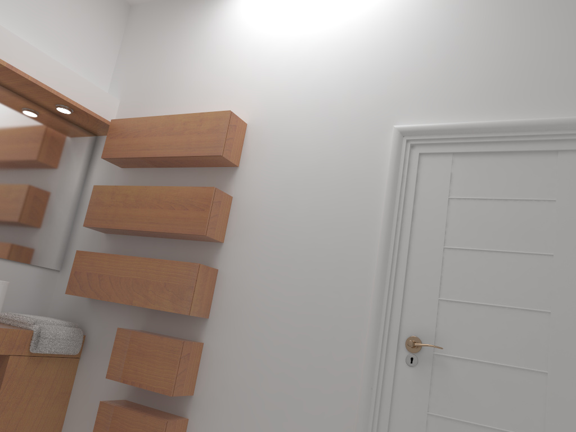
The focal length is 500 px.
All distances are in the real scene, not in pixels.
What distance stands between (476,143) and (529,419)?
41.7 inches

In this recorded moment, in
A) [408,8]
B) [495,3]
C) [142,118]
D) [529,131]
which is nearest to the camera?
[529,131]

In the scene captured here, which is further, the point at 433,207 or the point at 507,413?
the point at 433,207

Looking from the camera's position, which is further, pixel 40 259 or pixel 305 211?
pixel 40 259

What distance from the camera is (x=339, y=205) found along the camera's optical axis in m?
2.29

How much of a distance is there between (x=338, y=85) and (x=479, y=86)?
665mm

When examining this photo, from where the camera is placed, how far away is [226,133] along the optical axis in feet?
8.24

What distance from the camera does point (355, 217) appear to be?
2.23 metres

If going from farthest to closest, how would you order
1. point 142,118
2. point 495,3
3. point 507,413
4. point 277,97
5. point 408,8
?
point 142,118 → point 277,97 → point 408,8 → point 495,3 → point 507,413

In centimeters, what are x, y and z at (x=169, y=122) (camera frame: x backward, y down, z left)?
(-271, -51, 64)

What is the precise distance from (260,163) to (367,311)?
0.95m

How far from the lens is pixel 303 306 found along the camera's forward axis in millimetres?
2228

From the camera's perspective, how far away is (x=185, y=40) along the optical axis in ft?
10.1

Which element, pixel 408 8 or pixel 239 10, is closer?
pixel 408 8

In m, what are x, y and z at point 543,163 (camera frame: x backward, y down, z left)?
(-1.93, -0.20, -0.99)

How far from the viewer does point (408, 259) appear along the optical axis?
2.07 m

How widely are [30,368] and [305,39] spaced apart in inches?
86.5

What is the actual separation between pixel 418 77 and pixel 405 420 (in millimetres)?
1469

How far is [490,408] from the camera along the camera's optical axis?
1.78 m

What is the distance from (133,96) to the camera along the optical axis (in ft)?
10.4

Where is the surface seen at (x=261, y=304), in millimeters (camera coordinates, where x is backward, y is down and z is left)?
(-2330, 411, 122)

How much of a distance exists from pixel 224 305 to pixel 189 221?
440 millimetres

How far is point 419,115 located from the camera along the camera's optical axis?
2.23 metres
